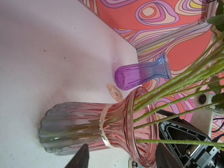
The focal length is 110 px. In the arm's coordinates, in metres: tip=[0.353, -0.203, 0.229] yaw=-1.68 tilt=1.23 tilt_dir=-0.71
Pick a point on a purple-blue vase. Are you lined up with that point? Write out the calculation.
Purple-blue vase: pixel (140, 74)
Spot straight below the gripper: (15, 147)
Gap right in the image ≈ 0.295 m
Gap up in the image ≈ 0.243 m
Image right, in the arm's axes = (cos(yaw), sin(yaw)) = (cos(-1.68), sin(-1.68)) = (-0.109, -0.994)
Image up, in the arm's axes = (-sin(yaw), cos(yaw)) = (0.994, -0.109)
Move = gap right · image right + gap up · image up = 0.295 · (-0.109, -0.994) + 0.243 · (0.994, -0.109) = (0.209, -0.320) m
New position = tip + move = (0.353, -0.203) + (0.209, -0.320) = (0.562, -0.523) m
Distance to move = √(0.209² + (-0.320)²) = 0.382 m
Lined up (within 0.02 m)? 0.382 ≥ 0.02, so no
